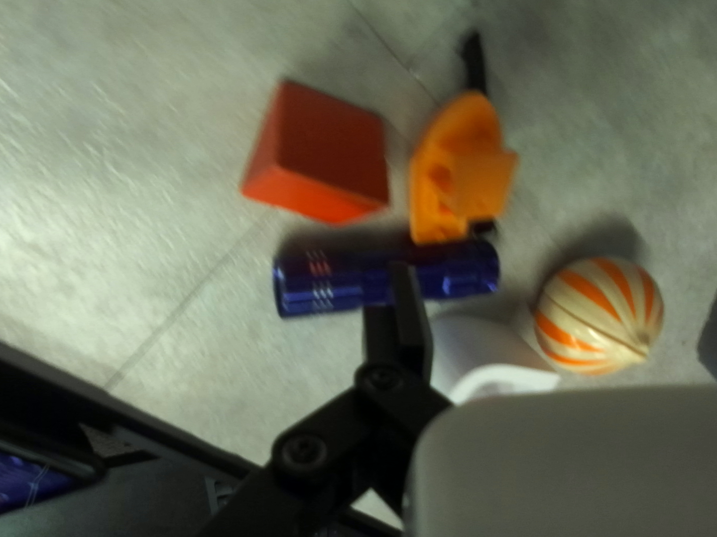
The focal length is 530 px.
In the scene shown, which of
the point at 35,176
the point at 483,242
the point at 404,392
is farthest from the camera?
the point at 483,242

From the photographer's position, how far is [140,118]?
16.8cm

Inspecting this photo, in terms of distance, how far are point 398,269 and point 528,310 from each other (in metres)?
0.138

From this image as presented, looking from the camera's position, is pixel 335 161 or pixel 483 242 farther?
pixel 483 242

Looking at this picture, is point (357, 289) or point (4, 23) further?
point (357, 289)

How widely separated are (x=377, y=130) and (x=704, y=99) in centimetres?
15.2

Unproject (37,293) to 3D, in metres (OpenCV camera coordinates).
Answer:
(-0.113, 0.009, 0.183)

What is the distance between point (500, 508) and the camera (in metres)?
0.067

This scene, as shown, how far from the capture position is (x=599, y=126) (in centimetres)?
22.4

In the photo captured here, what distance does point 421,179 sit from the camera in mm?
192

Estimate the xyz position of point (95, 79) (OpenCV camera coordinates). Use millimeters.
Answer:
(-80, -58, 159)

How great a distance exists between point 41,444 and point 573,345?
210 mm

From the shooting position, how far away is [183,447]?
0.235 metres

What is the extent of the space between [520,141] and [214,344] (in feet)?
0.484

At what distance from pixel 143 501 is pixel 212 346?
13.57 inches

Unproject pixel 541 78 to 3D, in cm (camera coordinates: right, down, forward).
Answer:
(6.9, -7.2, 20.5)

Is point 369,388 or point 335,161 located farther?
point 335,161

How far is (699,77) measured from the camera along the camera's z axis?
228 mm

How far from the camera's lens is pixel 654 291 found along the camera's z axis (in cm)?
22.8

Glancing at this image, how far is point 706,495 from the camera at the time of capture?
66 mm

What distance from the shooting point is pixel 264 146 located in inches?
6.61

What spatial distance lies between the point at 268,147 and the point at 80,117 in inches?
2.33

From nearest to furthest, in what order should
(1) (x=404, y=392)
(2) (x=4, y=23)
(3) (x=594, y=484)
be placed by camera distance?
(3) (x=594, y=484) < (1) (x=404, y=392) < (2) (x=4, y=23)
